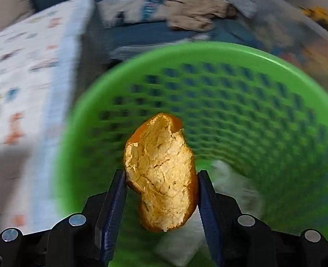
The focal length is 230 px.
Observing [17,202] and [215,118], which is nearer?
[17,202]

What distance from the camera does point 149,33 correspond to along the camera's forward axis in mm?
872

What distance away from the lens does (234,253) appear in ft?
0.23

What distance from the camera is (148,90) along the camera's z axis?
10.48 inches

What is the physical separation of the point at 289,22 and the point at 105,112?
53.5cm

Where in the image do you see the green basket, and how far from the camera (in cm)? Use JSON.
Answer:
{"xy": [209, 86], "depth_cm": 28.4}

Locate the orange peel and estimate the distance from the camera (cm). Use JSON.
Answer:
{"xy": [160, 172], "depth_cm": 11.7}

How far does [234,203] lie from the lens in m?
0.09

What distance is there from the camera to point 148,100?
0.28m

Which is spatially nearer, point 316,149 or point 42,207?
point 42,207

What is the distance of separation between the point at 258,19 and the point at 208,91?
525mm

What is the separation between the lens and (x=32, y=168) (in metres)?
0.19

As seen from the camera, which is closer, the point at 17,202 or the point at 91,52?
the point at 17,202

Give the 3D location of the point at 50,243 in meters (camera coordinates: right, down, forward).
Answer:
(-0.038, 0.038, 0.064)

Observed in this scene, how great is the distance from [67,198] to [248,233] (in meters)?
0.14

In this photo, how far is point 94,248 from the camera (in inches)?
2.81

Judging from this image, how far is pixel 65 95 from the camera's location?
245 mm

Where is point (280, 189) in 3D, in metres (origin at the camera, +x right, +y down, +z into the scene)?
(0.160, 0.079, 0.282)

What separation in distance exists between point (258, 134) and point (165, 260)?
208 mm
